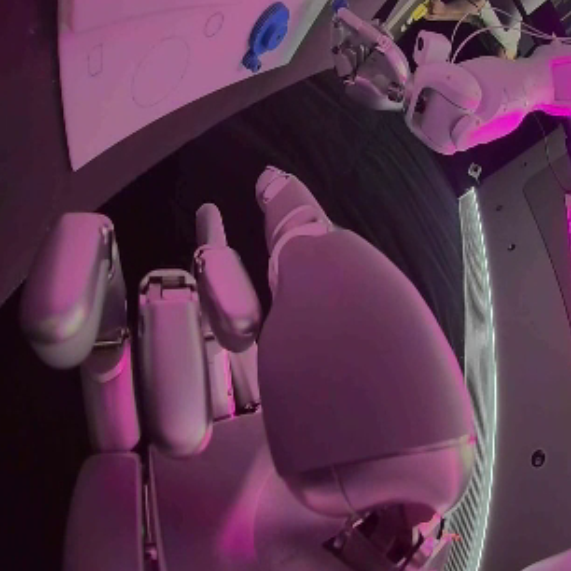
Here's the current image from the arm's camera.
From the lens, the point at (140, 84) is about 165 mm away.
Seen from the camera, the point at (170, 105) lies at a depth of 227 mm.
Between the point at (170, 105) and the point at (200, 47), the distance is 64 mm.
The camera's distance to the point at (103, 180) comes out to 222 mm.
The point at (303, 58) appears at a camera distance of 454 mm.
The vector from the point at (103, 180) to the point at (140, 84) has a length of 106 mm.
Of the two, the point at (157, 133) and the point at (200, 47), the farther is the point at (157, 133).
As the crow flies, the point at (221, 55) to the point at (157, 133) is 106 mm.
